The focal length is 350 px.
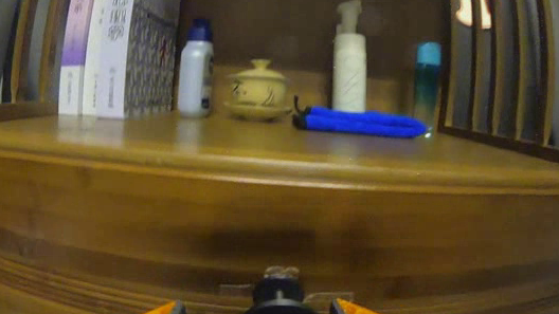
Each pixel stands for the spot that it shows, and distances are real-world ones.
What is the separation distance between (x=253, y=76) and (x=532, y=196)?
1.036 feet

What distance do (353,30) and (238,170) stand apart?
36.3 cm

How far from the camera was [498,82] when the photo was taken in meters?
0.358

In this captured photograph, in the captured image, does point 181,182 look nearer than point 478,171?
Yes

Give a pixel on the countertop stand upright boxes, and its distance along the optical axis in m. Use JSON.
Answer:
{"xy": [121, 31], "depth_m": 0.308}

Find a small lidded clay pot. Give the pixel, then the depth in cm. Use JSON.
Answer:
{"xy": [257, 90], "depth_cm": 39.3}

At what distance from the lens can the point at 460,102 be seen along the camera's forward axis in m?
0.476

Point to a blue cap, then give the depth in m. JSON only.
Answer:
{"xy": [201, 30], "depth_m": 0.381}

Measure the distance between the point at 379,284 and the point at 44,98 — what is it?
14.84 inches

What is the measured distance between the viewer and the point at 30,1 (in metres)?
0.249

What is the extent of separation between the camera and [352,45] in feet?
1.400

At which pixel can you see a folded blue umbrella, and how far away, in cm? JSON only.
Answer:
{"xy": [361, 122], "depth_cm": 35.8}

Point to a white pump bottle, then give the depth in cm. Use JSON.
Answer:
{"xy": [349, 59], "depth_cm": 42.9}

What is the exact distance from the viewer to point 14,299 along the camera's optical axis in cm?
17.2

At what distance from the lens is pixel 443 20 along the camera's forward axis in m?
0.495

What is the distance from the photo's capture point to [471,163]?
219 millimetres

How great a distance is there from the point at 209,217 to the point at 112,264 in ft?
0.225

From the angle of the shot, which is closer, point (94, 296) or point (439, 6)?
point (94, 296)

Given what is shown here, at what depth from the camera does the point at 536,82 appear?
287 millimetres

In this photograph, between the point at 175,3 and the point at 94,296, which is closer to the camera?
the point at 94,296

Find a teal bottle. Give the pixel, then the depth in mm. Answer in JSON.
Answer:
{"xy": [427, 79], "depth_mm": 430}

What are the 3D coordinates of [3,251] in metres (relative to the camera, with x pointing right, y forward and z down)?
(-0.182, 0.169, 0.072)

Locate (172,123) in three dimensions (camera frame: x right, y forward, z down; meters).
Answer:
(-0.103, 0.322, -0.038)
